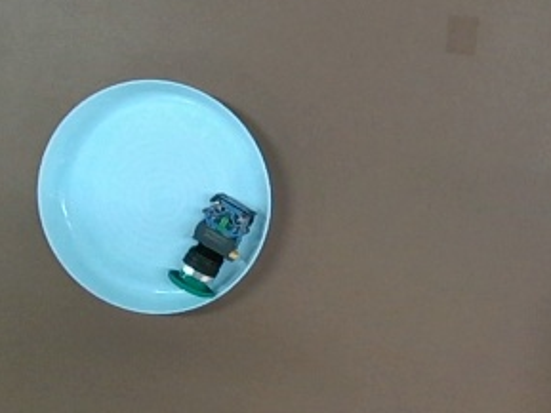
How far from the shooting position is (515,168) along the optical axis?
1.865ft

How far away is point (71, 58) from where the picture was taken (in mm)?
623

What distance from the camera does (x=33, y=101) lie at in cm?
63.1

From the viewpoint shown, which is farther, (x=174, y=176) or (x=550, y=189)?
(x=174, y=176)

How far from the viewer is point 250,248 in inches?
23.47

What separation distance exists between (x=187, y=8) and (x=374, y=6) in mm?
147

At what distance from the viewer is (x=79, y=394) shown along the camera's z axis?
645 millimetres

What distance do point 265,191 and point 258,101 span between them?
0.072m

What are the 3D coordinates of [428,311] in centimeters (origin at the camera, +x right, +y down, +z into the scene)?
(12.4, 8.6, 58.9)

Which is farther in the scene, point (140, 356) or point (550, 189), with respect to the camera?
point (140, 356)

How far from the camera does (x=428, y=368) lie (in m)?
0.593

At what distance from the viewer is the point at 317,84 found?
59.1 cm

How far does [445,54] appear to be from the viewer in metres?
0.571

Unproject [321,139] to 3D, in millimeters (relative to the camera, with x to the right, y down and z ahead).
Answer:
(38, -53, 594)

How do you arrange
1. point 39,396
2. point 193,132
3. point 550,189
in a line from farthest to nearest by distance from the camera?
point 39,396, point 193,132, point 550,189

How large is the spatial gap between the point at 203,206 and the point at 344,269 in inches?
4.88

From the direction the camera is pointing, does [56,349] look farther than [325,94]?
Yes

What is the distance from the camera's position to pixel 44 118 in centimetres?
63.0

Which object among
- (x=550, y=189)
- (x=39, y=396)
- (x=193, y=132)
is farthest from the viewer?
(x=39, y=396)

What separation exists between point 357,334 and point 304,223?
101 mm

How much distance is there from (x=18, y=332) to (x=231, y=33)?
305 mm

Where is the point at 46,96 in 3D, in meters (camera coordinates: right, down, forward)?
(-0.180, -0.088, 0.629)

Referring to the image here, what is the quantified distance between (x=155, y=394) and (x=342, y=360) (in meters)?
0.160
